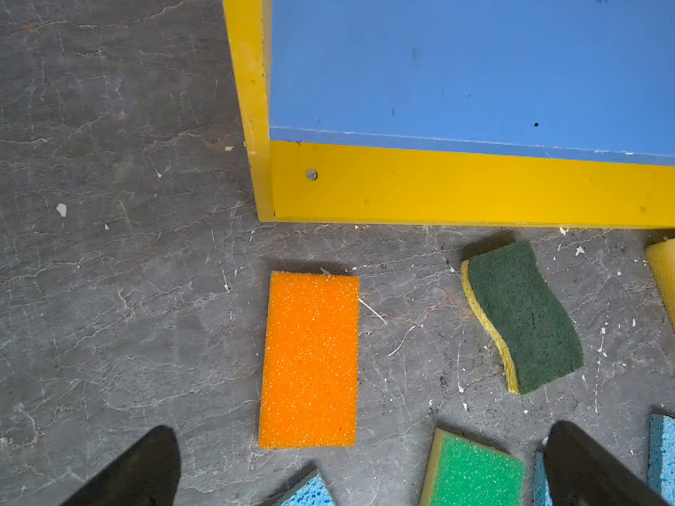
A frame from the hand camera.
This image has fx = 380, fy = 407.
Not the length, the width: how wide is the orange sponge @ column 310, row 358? Around 0.068 metres
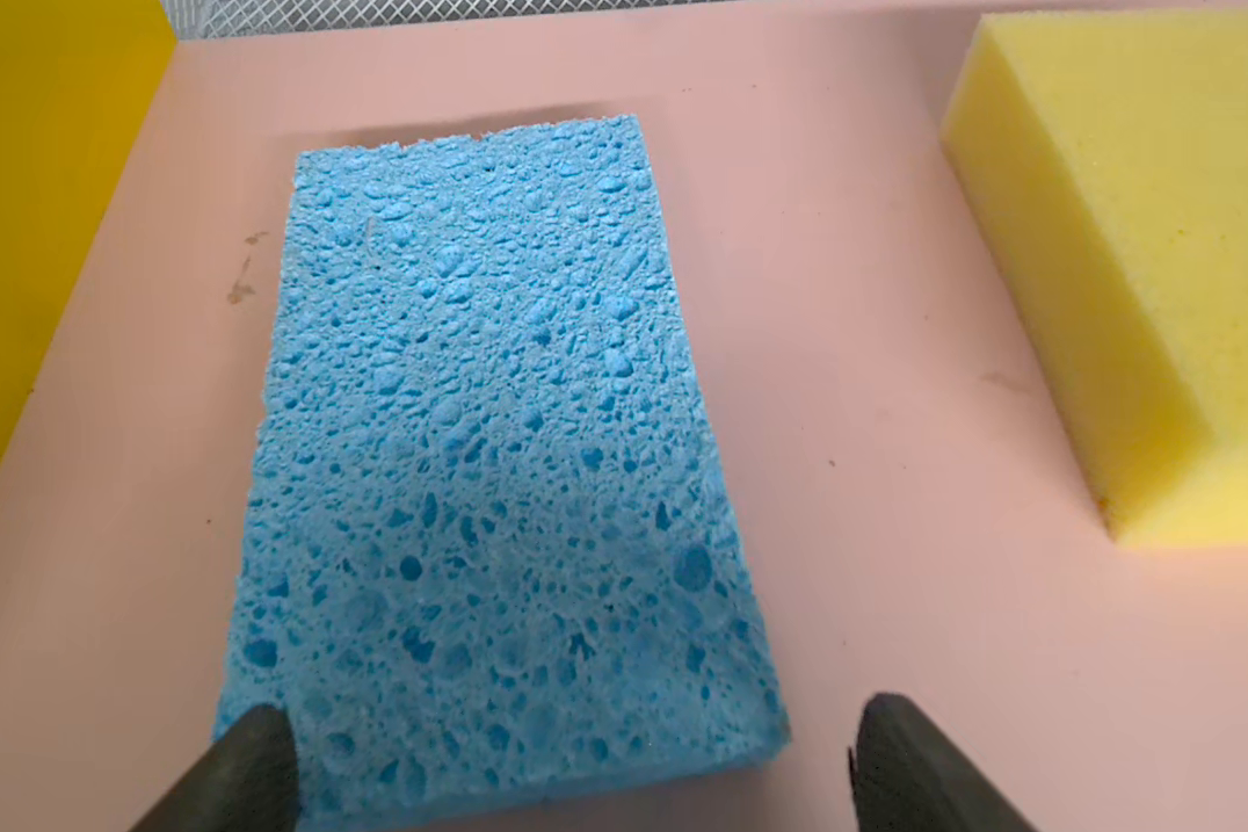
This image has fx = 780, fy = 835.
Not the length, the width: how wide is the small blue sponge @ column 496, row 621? Around 0.072 metres
